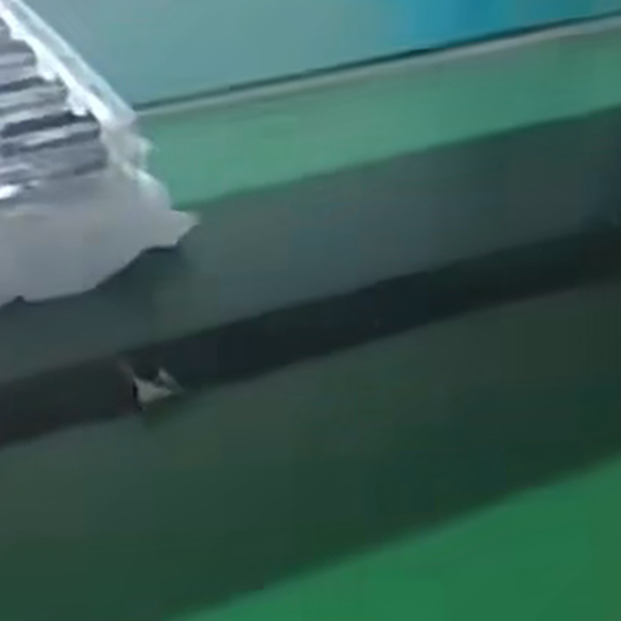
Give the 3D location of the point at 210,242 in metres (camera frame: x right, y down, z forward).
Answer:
(-0.071, -0.047, 0.909)

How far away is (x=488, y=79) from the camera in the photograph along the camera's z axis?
123.1 centimetres

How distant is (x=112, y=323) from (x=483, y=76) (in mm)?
498

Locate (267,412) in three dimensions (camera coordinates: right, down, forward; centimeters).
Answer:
(-3.2, 7.5, 95.4)

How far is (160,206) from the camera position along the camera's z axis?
88.7 centimetres

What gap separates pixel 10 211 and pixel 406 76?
0.505 metres

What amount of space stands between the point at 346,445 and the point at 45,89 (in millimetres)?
328

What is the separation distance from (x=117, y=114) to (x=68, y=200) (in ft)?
0.231

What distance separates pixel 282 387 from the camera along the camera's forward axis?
0.950 m

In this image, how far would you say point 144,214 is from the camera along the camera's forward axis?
0.879m

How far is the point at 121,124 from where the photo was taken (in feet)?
2.863

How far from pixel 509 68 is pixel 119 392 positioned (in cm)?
63.8

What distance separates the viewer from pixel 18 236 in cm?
83.1

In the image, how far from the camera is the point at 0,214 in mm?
829

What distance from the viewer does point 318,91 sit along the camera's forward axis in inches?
48.84

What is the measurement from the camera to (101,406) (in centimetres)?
72.2

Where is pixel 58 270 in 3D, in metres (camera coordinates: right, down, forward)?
(-0.165, -0.026, 0.840)
